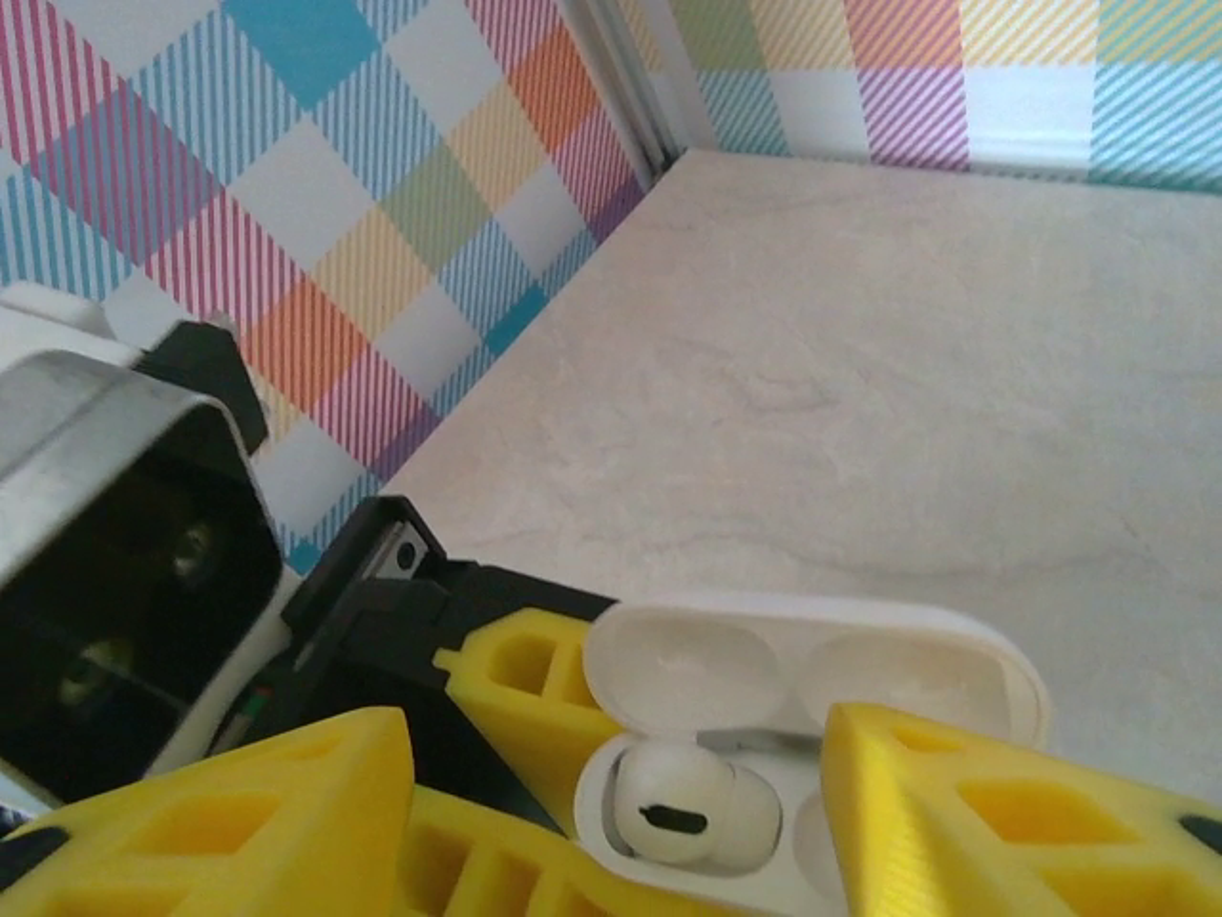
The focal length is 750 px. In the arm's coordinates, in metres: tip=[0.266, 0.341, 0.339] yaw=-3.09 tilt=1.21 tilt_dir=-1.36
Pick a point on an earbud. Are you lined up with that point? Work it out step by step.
Earbud: pixel (684, 807)
Going straight down, the gripper lands at: (637, 764)
Error right in the image ≈ 0.006 m
Error up in the image ≈ -0.006 m
Image right, in the arm's axes = (cos(yaw), sin(yaw)) = (cos(-3.09), sin(-3.09)) = (-0.999, -0.052)
Image up, in the arm's axes = (-sin(yaw), cos(yaw)) = (0.052, -0.999)
Move = error right · image right + error up · image up = 0.006 · (-0.999, -0.052) + (-0.006) · (0.052, -0.999) = (-0.006, 0.006) m
Goal = tip + move = (0.266, 0.341) + (-0.006, 0.006) = (0.260, 0.347) m
Length of the move = √((-0.006)² + 0.006²) = 0.008 m
Lined up (within 0.02 m)? 0.008 < 0.02, so yes
